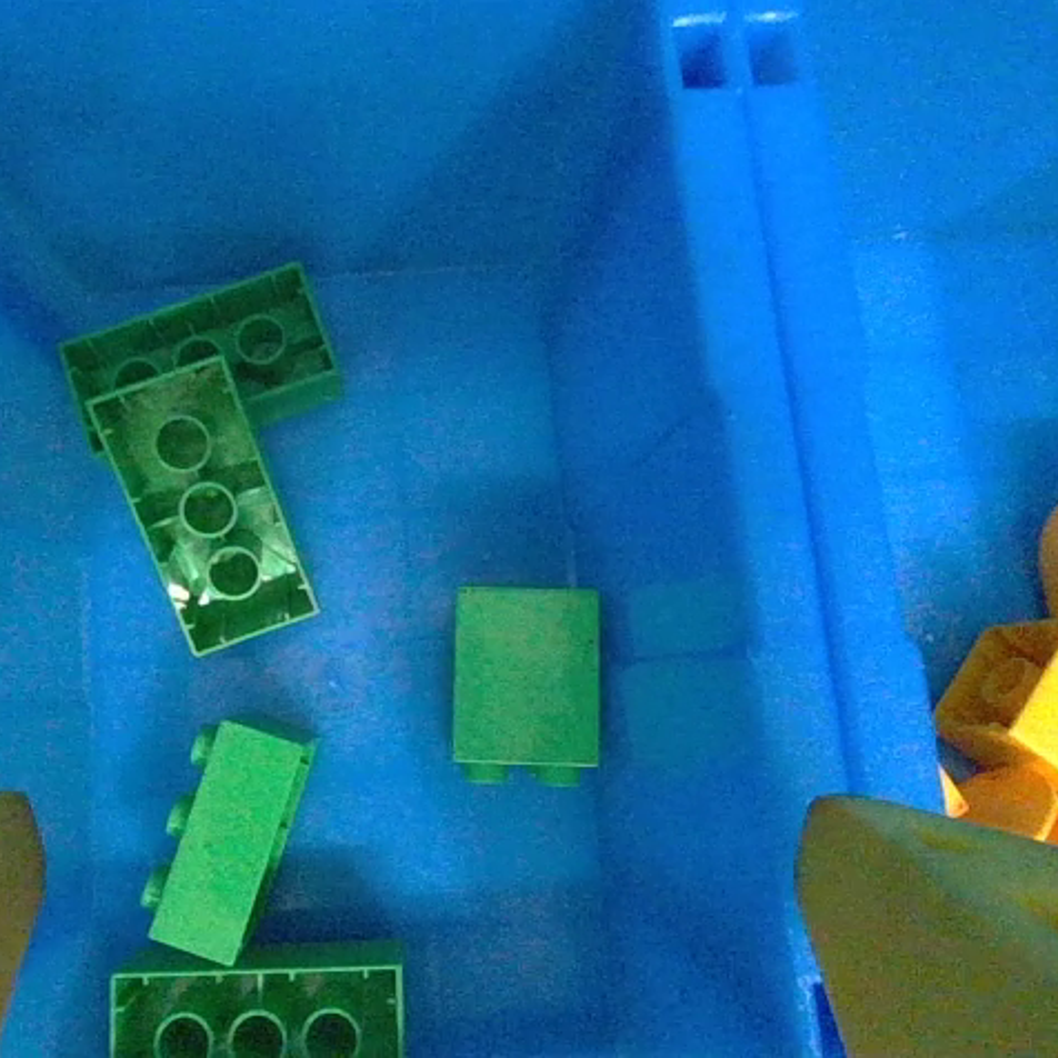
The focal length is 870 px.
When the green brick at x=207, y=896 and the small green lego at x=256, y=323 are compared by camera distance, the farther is the small green lego.
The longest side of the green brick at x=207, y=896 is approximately 5 cm.
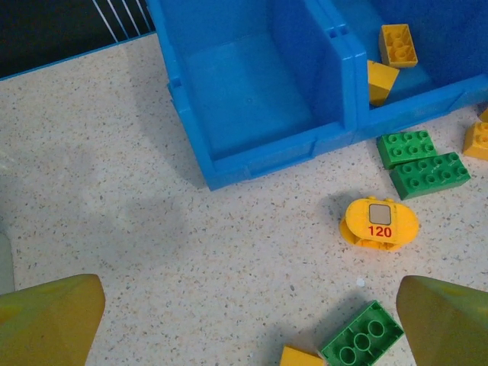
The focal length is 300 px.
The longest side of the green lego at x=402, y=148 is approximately 5 cm.
